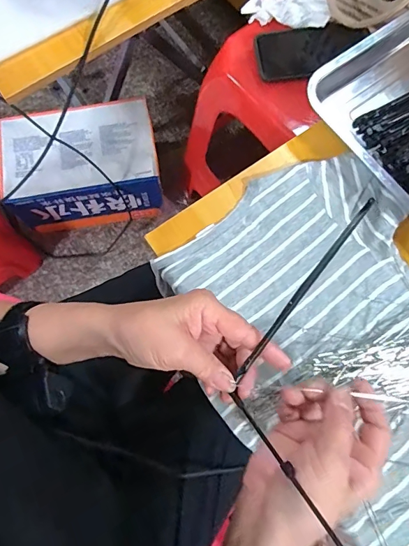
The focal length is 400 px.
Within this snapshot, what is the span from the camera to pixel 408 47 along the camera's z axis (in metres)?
0.494

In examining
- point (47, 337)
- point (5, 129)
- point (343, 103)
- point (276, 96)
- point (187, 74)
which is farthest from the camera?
point (187, 74)

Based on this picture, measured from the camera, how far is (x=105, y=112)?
2.802 feet

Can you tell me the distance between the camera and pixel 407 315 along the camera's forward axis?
42.2 centimetres

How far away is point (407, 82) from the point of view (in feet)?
1.575

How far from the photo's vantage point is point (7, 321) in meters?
0.346

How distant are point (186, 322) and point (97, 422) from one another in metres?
0.233

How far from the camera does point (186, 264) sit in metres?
0.432

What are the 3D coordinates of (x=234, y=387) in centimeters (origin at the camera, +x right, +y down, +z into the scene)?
(2.3, 9.1, 33.2)

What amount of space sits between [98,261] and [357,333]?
711mm

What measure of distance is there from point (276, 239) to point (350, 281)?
87 mm

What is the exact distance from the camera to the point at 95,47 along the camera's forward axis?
0.540m

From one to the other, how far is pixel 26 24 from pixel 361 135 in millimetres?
534

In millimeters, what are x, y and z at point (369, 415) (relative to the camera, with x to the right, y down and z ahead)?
(128, 111, 332)

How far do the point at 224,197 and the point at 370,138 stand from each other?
178 millimetres

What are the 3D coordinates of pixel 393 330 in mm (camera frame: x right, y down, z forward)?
(188, 56, 418)

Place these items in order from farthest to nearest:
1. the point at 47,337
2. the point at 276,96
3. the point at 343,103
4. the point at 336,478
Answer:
1. the point at 276,96
2. the point at 343,103
3. the point at 47,337
4. the point at 336,478

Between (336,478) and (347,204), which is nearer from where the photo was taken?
(336,478)

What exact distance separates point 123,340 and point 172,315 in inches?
1.67

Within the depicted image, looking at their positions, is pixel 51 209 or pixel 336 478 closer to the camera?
pixel 336 478

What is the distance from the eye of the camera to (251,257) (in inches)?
17.07

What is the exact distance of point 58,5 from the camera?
559 millimetres

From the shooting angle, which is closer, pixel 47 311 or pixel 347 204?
pixel 47 311
